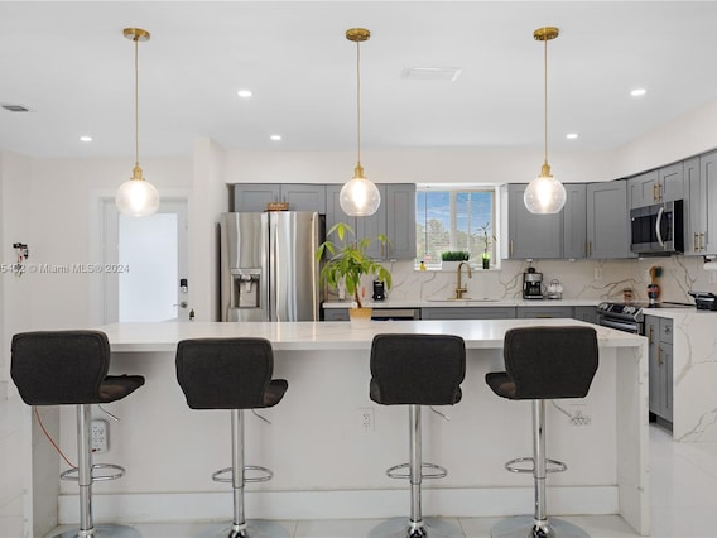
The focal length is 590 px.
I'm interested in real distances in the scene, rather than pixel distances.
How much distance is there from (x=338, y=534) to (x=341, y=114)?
3.07 m

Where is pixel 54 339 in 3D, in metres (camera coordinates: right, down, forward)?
(-1.27, 0.29, 2.49)

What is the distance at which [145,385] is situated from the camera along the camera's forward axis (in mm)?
3064

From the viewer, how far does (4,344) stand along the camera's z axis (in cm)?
590

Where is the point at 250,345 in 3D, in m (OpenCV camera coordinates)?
(-0.46, 0.32, 2.49)

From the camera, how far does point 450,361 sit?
2.50 meters

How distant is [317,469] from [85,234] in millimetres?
4408

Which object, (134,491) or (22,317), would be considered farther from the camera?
(22,317)

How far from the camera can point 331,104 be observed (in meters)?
4.37

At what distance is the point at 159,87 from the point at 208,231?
174cm

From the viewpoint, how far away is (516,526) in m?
2.88

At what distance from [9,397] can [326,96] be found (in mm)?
4388

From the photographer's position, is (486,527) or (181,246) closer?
(486,527)

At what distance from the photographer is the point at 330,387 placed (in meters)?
3.05

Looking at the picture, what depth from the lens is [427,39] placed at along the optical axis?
319 centimetres

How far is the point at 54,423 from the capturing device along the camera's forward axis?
3.02 m

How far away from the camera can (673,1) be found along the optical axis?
2738 millimetres

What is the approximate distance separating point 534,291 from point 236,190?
325 cm

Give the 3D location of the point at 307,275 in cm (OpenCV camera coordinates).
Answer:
(-48, 7, 557)

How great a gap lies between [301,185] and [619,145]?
3180 millimetres

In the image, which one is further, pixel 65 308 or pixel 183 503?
pixel 65 308
